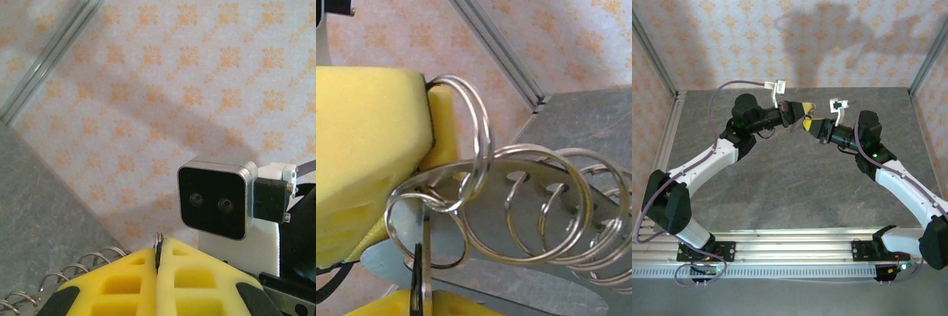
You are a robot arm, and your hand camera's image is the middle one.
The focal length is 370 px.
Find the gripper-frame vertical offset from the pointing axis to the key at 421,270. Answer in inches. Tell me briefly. Target offset 0.6 in up.
